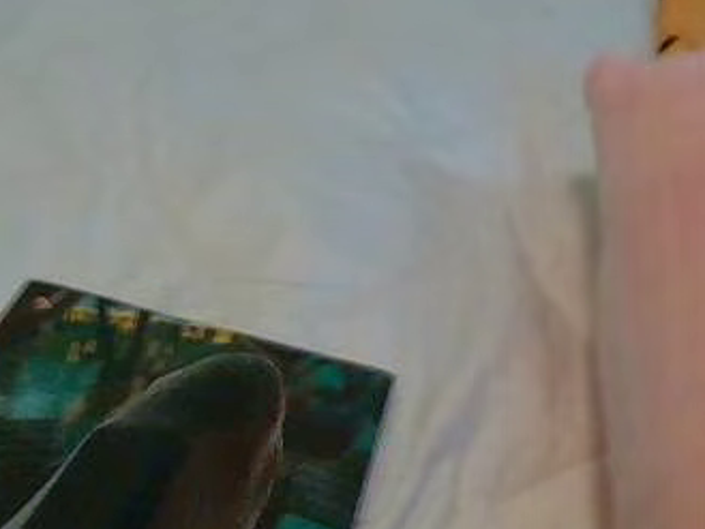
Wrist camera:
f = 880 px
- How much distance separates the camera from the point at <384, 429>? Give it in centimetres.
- About 32.1 cm
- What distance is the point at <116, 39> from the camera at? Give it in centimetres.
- About 50.2 cm
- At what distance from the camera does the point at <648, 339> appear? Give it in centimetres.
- About 27.1 cm
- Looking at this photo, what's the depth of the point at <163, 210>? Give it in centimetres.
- About 40.4 cm
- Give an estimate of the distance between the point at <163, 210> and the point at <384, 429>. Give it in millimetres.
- About 150 mm
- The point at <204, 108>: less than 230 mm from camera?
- Nope
